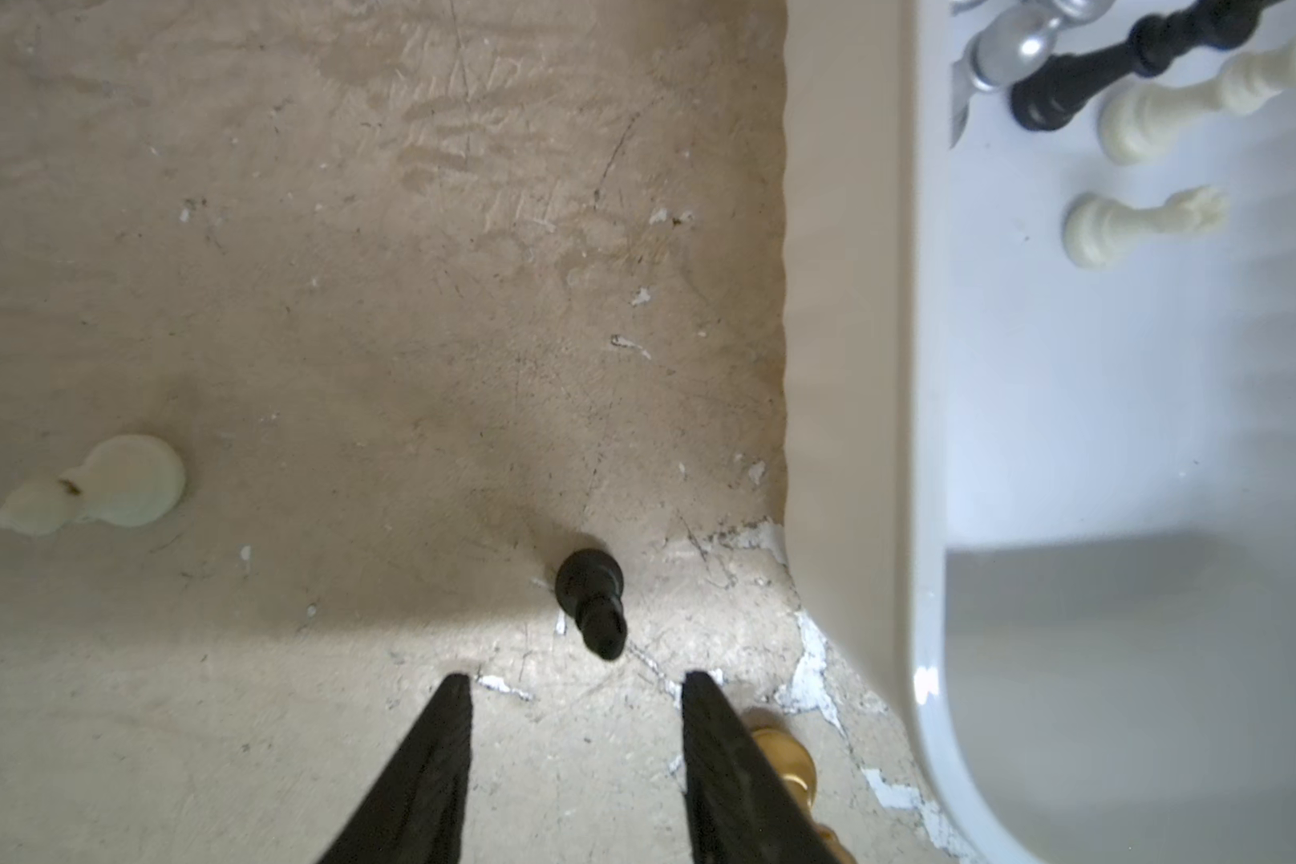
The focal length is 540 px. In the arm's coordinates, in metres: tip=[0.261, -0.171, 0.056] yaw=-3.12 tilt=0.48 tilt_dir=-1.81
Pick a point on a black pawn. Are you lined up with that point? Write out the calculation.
Black pawn: at (589, 602)
Going straight down, the gripper lands at: (562, 614)
Gap right in the picture ~ 0.005 m
Gap up in the picture ~ 0.007 m
Picture right, in the arm's axes = (cos(yaw), sin(yaw)) = (cos(-3.12), sin(-3.12)) = (-1.000, -0.022)
Picture up, in the arm's axes = (-sin(yaw), cos(yaw)) = (0.022, -1.000)
Move = gap right * picture right + gap up * picture up = 0.005 * (-1.000, -0.022) + 0.007 * (0.022, -1.000) = (-0.005, -0.007) m
Target = tip + move = (0.261, -0.171) + (-0.005, -0.007) = (0.256, -0.178) m
Distance to move = sqrt((-0.005)**2 + (-0.007)**2) = 0.009 m
Lined up (within 0.02 m)? 0.009 < 0.02, so yes
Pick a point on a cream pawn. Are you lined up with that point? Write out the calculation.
Cream pawn: at (103, 482)
Going straight down, the gripper lands at: (562, 614)
Gap right in the picture ~ -0.095 m
Gap up in the picture ~ 0.035 m
Picture right, in the arm's axes = (cos(yaw), sin(yaw)) = (cos(-3.12), sin(-3.12)) = (-1.000, -0.022)
Picture up, in the arm's axes = (-sin(yaw), cos(yaw)) = (0.022, -1.000)
Move = gap right * picture right + gap up * picture up = -0.095 * (-1.000, -0.022) + 0.035 * (0.022, -1.000) = (0.096, -0.033) m
Target = tip + move = (0.261, -0.171) + (0.096, -0.033) = (0.357, -0.204) m
Distance to move = sqrt(0.096**2 + (-0.033)**2) = 0.102 m
Lined up (within 0.02 m)? 0.102 >= 0.02, so no
